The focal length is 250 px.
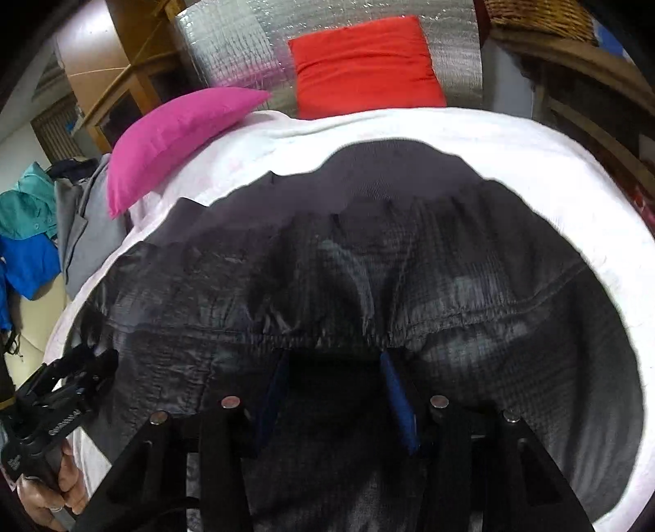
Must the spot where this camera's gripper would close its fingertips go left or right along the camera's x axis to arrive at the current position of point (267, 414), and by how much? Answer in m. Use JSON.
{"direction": "left", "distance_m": 0.023}

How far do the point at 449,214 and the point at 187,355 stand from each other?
0.173 metres

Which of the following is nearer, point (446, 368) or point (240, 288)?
point (446, 368)

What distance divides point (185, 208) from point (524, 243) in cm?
34.1

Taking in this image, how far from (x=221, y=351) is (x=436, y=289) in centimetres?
10.8

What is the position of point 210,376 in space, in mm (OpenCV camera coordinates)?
(-58, 43, 106)

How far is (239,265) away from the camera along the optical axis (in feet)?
0.491

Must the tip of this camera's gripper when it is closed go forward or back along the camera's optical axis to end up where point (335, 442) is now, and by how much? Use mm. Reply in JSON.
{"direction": "back", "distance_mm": 37}

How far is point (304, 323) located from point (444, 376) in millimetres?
66

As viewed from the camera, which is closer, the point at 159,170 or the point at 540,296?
the point at 540,296

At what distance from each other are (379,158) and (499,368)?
178 millimetres

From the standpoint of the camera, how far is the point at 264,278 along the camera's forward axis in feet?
0.444

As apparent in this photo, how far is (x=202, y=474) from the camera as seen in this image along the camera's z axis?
1.64 inches

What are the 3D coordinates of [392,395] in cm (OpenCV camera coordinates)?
(2.3, 4.0, 8.6)

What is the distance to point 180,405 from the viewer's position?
99 millimetres

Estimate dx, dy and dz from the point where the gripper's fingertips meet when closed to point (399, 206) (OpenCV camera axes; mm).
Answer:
(43, -89, 23)

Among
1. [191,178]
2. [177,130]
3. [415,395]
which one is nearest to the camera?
[415,395]

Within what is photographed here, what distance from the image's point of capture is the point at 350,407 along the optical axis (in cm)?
10.4

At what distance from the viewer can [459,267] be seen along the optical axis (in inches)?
4.50

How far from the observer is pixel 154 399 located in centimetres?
10.1

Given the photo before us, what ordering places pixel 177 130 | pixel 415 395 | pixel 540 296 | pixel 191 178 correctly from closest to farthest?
pixel 415 395, pixel 540 296, pixel 177 130, pixel 191 178

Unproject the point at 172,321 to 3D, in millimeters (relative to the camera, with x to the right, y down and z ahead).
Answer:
(-98, 21, 132)

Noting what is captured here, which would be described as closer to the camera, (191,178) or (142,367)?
(142,367)

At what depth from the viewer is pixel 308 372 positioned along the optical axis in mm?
114

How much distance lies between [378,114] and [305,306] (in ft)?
1.576

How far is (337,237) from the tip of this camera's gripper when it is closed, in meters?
0.066

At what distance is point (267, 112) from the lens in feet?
1.616
